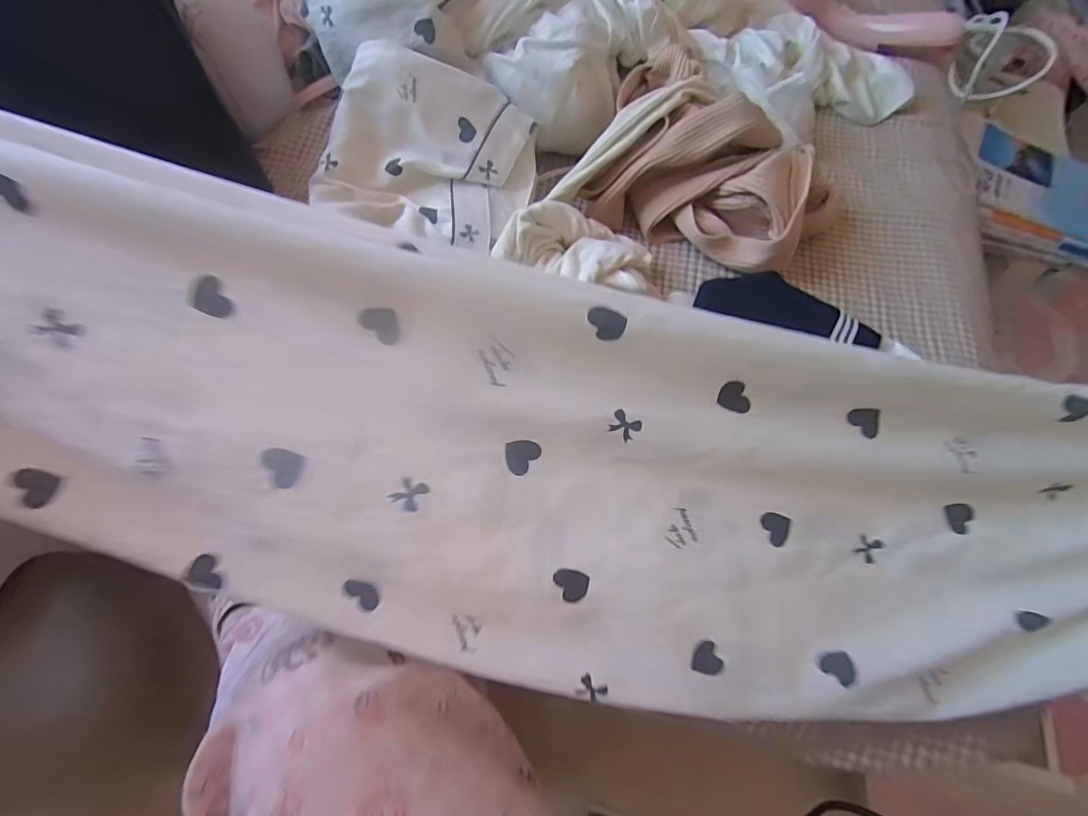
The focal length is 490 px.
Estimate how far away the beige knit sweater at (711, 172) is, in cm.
55.7
